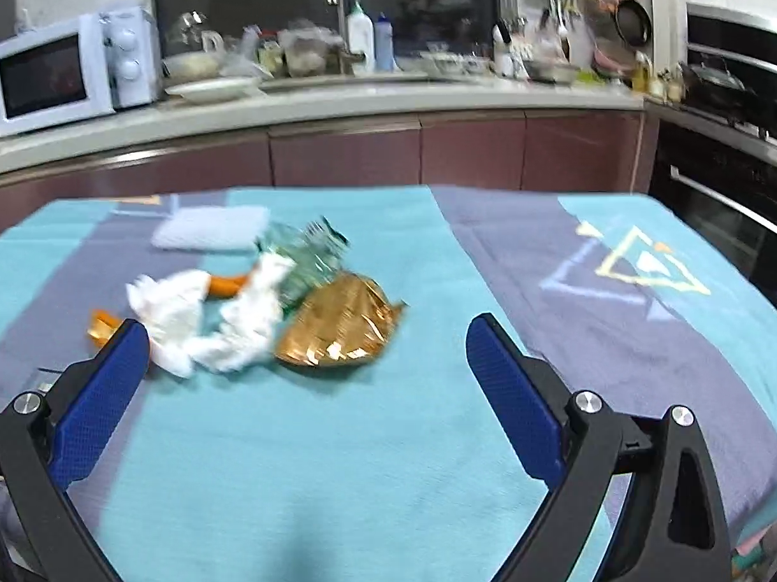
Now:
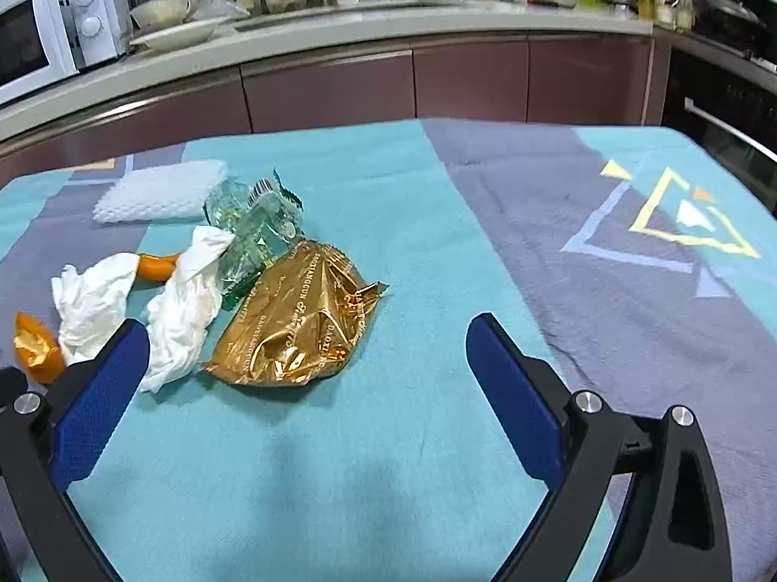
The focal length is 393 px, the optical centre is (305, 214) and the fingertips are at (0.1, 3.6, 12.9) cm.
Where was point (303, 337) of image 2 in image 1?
[352, 334]
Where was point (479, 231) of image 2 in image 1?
[475, 272]
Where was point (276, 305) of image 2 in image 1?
[328, 313]
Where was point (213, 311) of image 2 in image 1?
[277, 316]
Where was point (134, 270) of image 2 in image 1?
[205, 284]
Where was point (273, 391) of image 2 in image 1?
[329, 371]
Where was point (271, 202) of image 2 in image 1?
[320, 241]
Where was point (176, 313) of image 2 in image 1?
[254, 314]
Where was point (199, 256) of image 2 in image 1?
[269, 274]
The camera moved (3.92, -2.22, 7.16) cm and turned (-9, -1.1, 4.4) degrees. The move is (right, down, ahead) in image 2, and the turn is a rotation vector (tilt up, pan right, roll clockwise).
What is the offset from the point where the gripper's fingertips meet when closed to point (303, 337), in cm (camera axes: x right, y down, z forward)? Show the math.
Match in image 1: (352, 334)
Lens distortion: small
Without the rotation = (352, 334) rotated by (9, 1.1, -4.4) degrees = (364, 265)
Disparity in y = 265 - 337 = -72 px
Pixels from centre = 265 - 214 = 51 px
Depth = (focal length * move down - pixels from centre * move ahead) / disparity = (393 * (-2.22) - 51 * 7.16) / (-72) = (-872.46 - 365.16) / (-72) = -1237.62 / (-72) = 17.2 cm
Right of the camera ≈ -0.1 cm
Down from the camera ≈ 5.6 cm
Offset = (right, down, depth) - fingertips = (-0.1, 5.6, 17.2) - (0.1, 3.6, 12.9) = (-0.2, 2.0, 4.3) cm
Is that point where the fingertips would close? no
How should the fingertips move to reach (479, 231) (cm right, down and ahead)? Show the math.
Match in image 1: (475, 272)
Lens distortion: too large to triangulate
Depth by eye ≈ 24.5 cm
Right of the camera ≈ 11.6 cm
Down from the camera ≈ 1.2 cm
Offset = (right, down, depth) - fingertips = (11.6, 1.2, 24.5) - (0.1, 3.6, 12.9) = (11.5, -2.4, 11.6) cm
Is that point where the fingertips would close? no
